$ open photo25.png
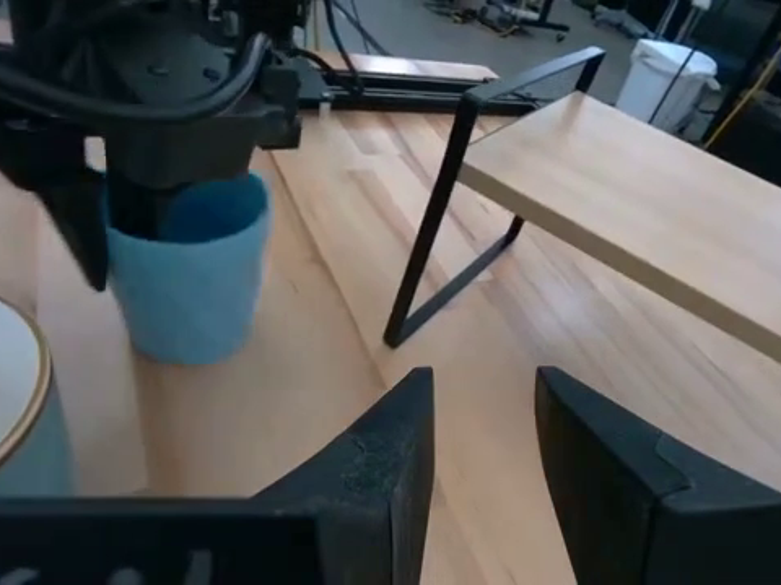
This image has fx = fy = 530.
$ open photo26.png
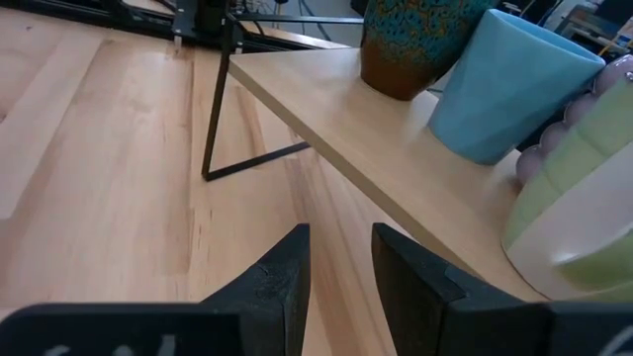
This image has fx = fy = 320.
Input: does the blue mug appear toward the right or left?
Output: Right.
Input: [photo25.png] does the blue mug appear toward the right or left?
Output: Left.
